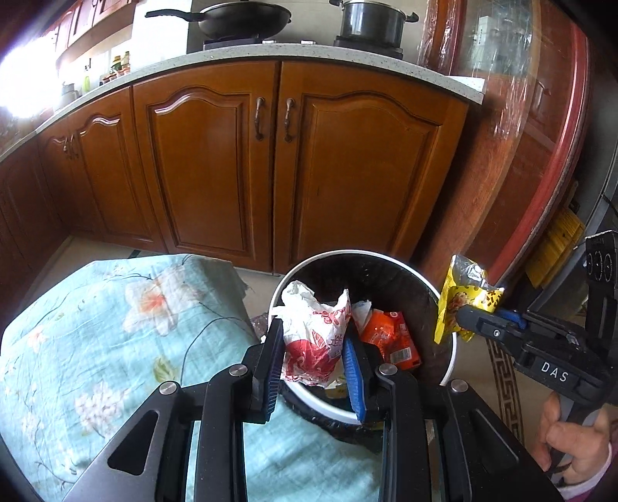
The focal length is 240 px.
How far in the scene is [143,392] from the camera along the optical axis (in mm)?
167

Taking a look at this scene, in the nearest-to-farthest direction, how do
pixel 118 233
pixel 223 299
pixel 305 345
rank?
pixel 305 345
pixel 223 299
pixel 118 233

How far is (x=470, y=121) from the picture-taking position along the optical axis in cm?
51.1

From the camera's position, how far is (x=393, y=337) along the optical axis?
284 millimetres

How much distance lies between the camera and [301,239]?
742 millimetres

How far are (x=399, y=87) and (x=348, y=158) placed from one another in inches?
8.70

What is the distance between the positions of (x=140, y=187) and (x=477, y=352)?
142.6 cm

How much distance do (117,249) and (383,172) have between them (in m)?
1.22

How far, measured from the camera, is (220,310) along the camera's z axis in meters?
0.26

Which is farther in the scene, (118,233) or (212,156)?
(118,233)

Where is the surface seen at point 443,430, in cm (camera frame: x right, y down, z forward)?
(4.2, 5.3, 5.5)

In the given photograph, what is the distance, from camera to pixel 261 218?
2.264 feet

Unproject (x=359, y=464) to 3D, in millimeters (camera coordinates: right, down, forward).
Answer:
(40, 173, 152)

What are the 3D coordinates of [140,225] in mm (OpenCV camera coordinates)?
(-694, -160, 775)

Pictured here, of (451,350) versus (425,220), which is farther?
(425,220)

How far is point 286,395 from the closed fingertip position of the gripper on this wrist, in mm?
107

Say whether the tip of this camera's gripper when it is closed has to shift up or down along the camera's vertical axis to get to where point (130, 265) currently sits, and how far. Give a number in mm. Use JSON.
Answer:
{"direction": "up", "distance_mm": 35}

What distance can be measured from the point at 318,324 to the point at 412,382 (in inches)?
1.95

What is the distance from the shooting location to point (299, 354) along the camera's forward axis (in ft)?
0.35

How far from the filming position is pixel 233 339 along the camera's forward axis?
23.3 centimetres

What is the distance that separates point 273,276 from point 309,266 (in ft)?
2.01

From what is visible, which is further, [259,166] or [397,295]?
[259,166]

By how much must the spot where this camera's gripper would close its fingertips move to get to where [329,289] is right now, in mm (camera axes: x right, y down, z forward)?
(21, -5, 171)

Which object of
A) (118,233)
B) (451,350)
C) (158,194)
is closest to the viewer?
(451,350)

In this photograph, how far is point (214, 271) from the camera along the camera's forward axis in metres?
0.34

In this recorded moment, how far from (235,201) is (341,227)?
1.051 ft

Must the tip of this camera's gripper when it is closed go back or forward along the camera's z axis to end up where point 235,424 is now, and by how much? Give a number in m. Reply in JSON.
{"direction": "back", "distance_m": 0.075}
